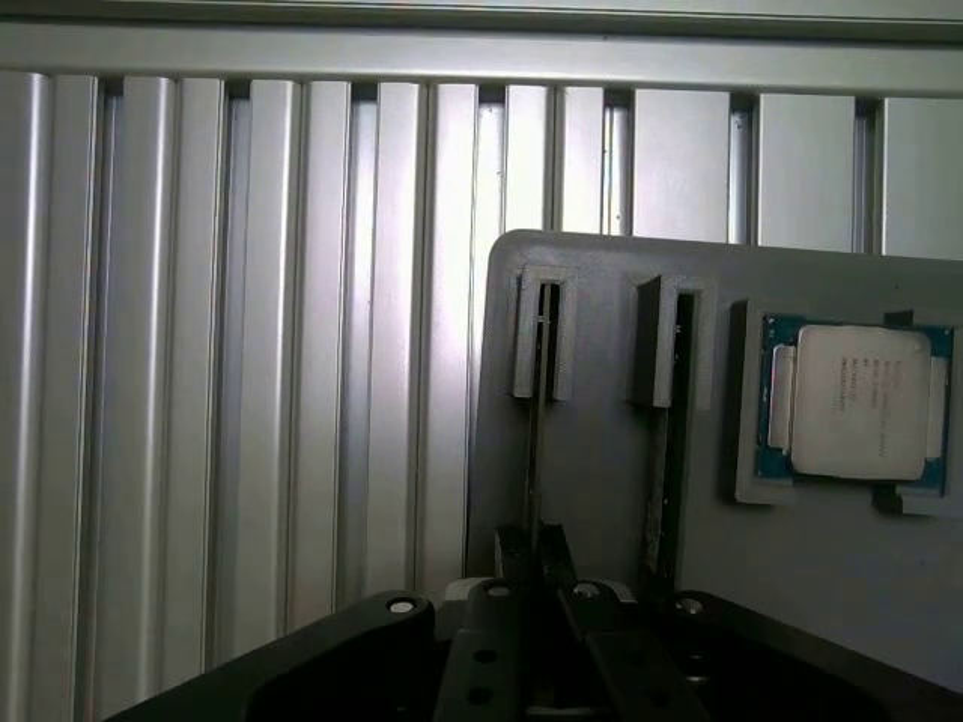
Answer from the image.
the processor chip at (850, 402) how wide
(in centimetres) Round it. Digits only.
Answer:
4
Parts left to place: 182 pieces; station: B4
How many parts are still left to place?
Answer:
182 pieces
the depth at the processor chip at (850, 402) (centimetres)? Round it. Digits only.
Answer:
16
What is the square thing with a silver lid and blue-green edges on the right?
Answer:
It is a computer processor chip.
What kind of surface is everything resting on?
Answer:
It is a silver metal surface with long parallel grooves.
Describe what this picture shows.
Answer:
A black gripper reaches over a grey holder with two narrow slots and a processor chip in a square recess, set on a grooved metal surface.
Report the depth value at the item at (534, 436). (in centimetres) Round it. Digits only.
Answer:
16
